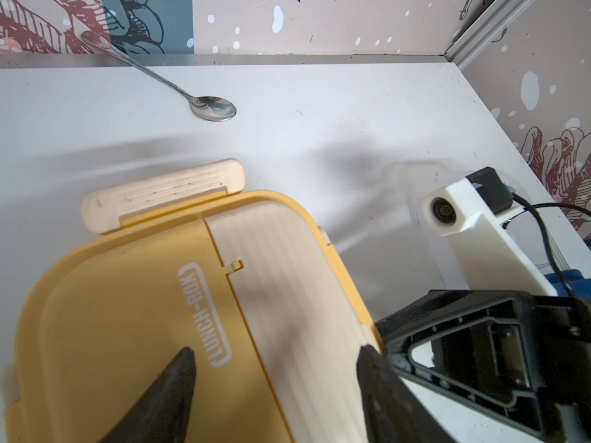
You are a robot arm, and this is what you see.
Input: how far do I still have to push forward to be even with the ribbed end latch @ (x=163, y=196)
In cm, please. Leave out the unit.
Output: 5.0
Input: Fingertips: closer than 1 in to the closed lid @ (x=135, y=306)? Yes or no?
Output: No
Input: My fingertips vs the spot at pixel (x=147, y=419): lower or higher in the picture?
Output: Higher
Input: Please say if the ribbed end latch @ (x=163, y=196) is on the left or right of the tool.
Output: left
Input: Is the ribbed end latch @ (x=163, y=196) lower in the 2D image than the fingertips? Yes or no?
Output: No
